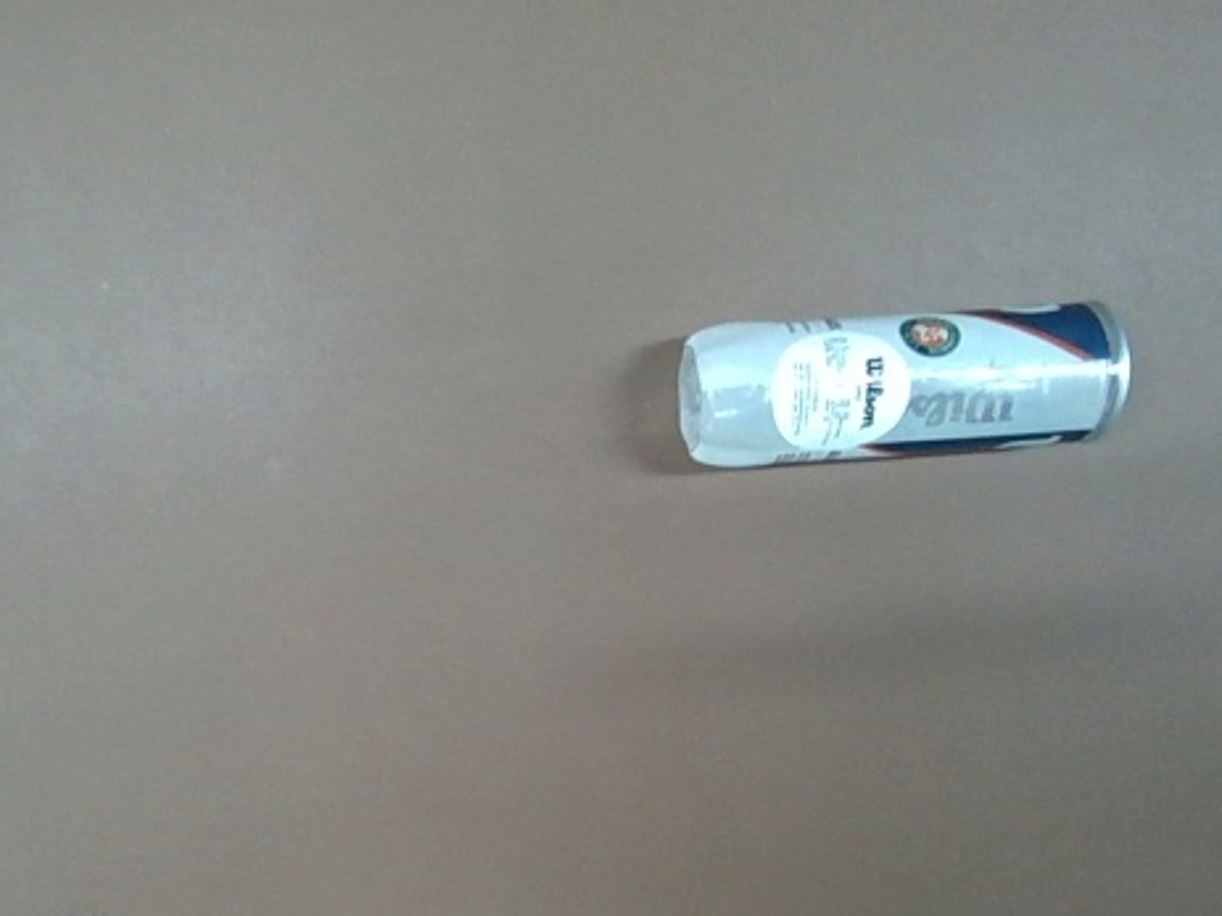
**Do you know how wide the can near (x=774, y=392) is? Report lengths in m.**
0.071

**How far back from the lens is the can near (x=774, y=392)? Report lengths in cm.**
51.4

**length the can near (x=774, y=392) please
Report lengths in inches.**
9.4

